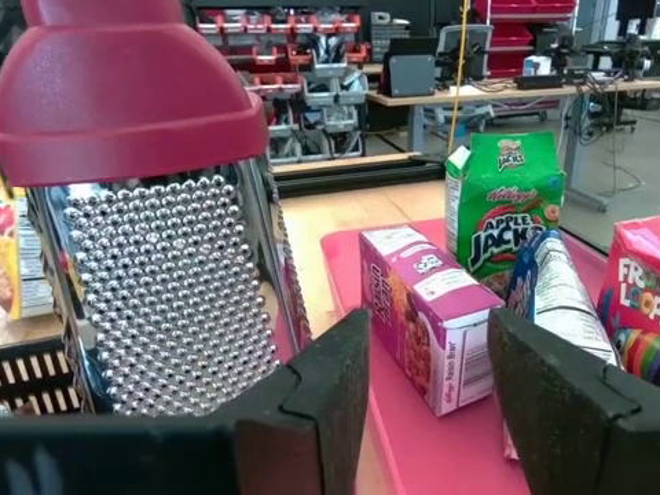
Q: which direction does the pink-purple box seen at column 429, row 303 need to be dragged to reach the yellow box seen at column 19, row 289, right or left?
A: left
Q: For the pink-purple box seen at column 429, row 303 to reach the yellow box seen at column 19, row 289, which depth direction relative to the camera is needed: farther or closer?
A: farther
